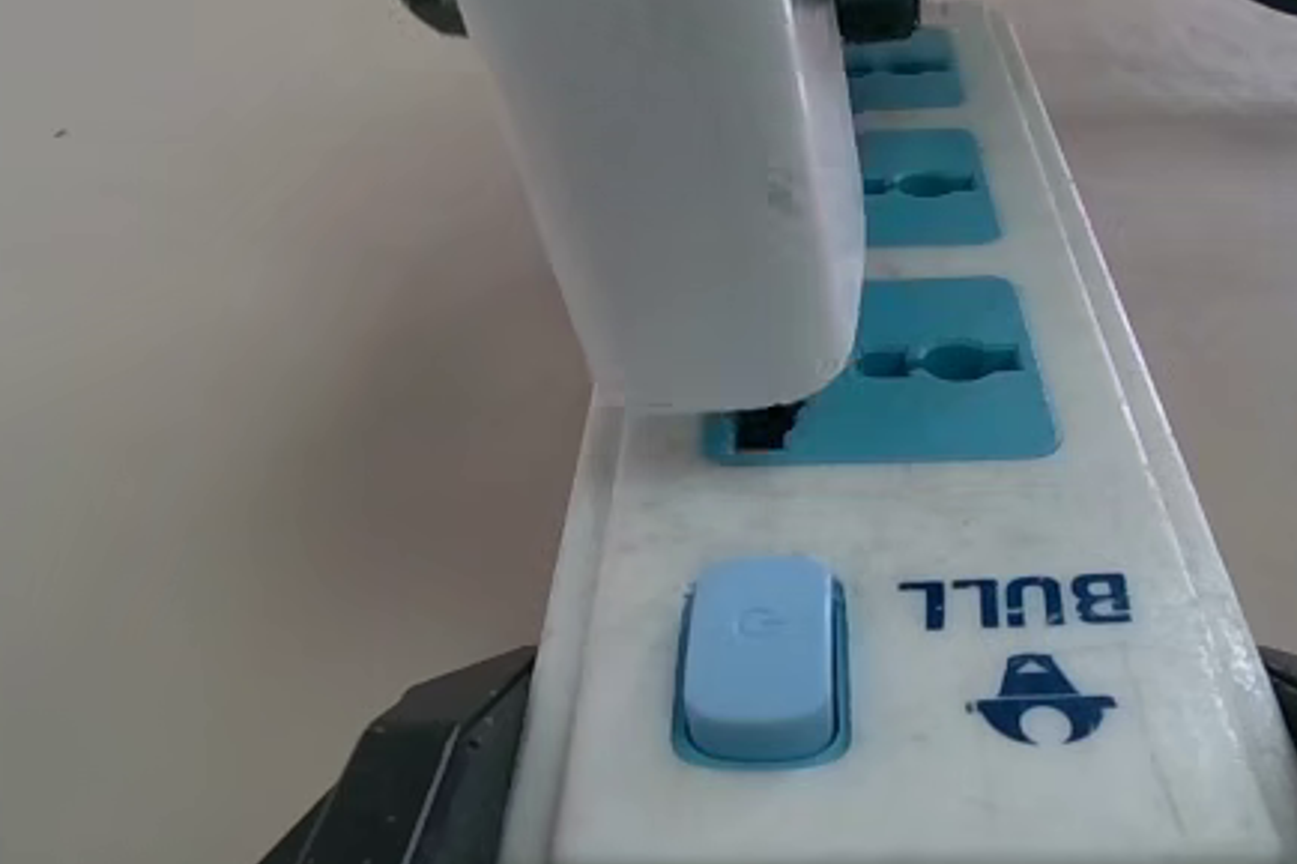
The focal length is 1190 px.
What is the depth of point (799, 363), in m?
0.100
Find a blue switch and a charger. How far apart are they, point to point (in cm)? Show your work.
Blue switch: at (760, 665), depth ≈ 8.7 cm
Charger: at (664, 150), depth ≈ 8.2 cm
Difference in the image plane ≈ 3.7 cm
Depth difference = 8.7 − 8.2 = 0.5 cm
Total distance = √(difference in the image plane² + depth difference²) = √(3.7² + 0.5²) = 3.7 cm
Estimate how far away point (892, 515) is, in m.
0.103
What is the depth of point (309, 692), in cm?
13.3
